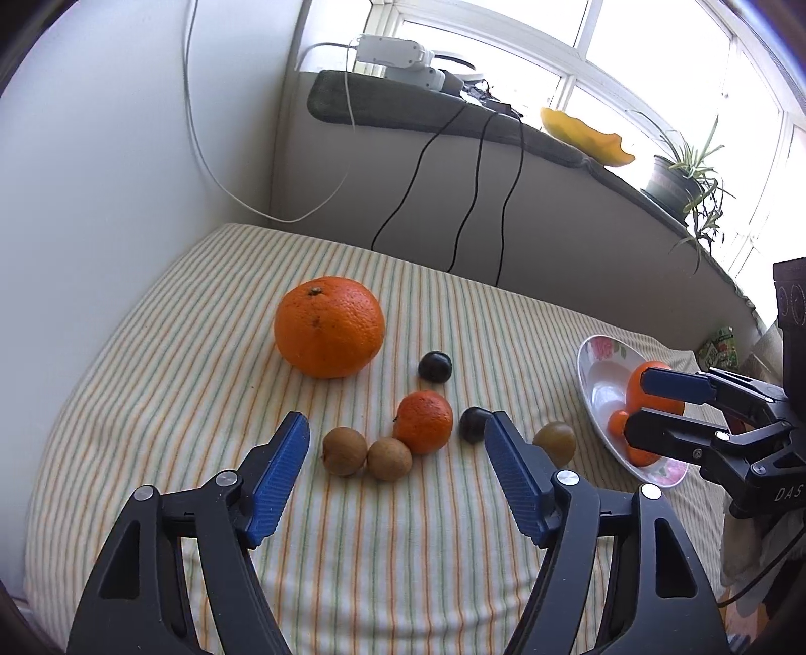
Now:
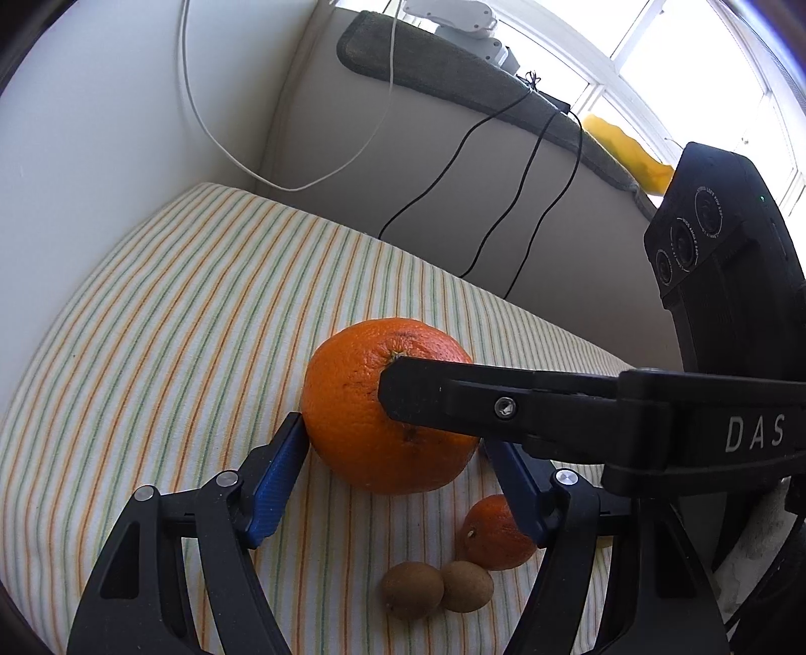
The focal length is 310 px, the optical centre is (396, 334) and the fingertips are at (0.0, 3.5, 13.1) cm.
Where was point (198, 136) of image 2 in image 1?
[215, 192]
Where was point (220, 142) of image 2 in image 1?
[233, 193]
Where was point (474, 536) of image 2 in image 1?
[402, 418]
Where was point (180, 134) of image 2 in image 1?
[203, 192]
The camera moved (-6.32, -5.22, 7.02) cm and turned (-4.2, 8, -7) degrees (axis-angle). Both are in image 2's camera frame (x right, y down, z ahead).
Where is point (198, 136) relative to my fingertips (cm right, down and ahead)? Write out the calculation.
Same point in image 1: (215, 192)
Lens distortion: too large to triangulate
Depth by eye ≈ 16.6 cm
Right of the camera ≈ -15.4 cm
Down from the camera ≈ -15.3 cm
From the fingertips = (right, down, depth) - fingertips = (-15.4, -15.3, 16.6) - (0.0, 3.5, 13.1) = (-15.4, -18.8, 3.5) cm
Between the fingers? no
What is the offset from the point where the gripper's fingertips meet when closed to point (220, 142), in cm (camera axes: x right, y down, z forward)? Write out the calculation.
Same point in image 1: (233, 193)
Lens distortion: too large to triangulate
Depth by eye ≈ 20.4 cm
Right of the camera ≈ -15.8 cm
Down from the camera ≈ -17.1 cm
From the fingertips = (right, down, depth) - fingertips = (-15.8, -17.1, 20.4) - (0.0, 3.5, 13.1) = (-15.8, -20.6, 7.3) cm
Between the fingers? no
